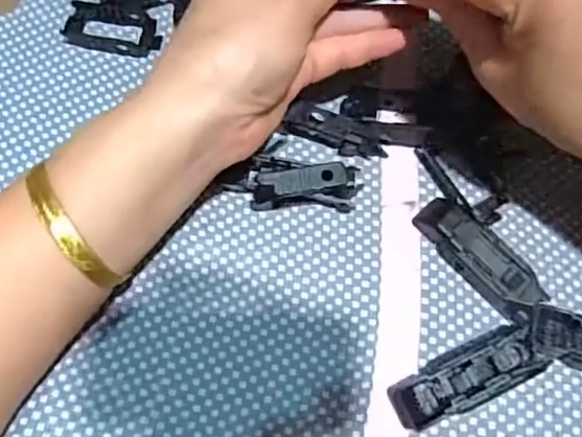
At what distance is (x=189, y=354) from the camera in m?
0.276

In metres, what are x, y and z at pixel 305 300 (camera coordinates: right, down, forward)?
(0.007, 0.037, 0.286)

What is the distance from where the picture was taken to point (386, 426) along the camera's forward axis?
26.8cm

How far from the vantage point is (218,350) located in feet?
0.908

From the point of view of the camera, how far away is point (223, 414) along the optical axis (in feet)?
0.881

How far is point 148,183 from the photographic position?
22.2 centimetres

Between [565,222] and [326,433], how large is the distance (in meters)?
0.151

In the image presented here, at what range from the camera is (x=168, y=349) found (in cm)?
27.7

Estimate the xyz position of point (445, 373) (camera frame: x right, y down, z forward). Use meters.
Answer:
(0.067, 0.067, 0.273)

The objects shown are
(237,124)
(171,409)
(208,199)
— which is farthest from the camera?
(208,199)

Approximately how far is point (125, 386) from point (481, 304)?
0.526ft

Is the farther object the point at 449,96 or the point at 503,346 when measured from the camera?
the point at 449,96

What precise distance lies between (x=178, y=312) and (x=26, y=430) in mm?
76

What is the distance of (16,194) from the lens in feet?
0.739

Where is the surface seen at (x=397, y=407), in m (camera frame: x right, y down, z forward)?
(0.046, 0.080, 0.270)

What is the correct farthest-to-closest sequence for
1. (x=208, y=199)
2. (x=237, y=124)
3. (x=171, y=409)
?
(x=208, y=199), (x=171, y=409), (x=237, y=124)

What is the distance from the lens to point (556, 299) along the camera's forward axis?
28.6 cm

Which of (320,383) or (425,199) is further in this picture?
(425,199)

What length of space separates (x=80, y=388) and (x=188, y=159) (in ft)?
0.377

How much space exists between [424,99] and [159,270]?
0.518ft

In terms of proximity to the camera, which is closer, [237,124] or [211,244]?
[237,124]

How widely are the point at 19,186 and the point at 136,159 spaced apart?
1.83 inches

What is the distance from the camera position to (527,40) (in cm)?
21.1
